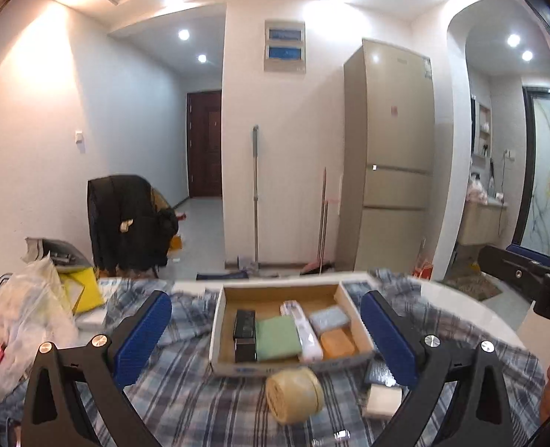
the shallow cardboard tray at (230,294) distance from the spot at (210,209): 135.4 in
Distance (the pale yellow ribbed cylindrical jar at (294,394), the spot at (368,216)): 50.5 in
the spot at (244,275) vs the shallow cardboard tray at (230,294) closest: The shallow cardboard tray at (230,294)
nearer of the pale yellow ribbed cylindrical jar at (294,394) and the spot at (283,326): The pale yellow ribbed cylindrical jar at (294,394)
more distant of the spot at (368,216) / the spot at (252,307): The spot at (368,216)
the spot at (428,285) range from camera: 19.4 in
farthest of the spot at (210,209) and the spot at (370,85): The spot at (210,209)
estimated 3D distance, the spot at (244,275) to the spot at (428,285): 60.6 in
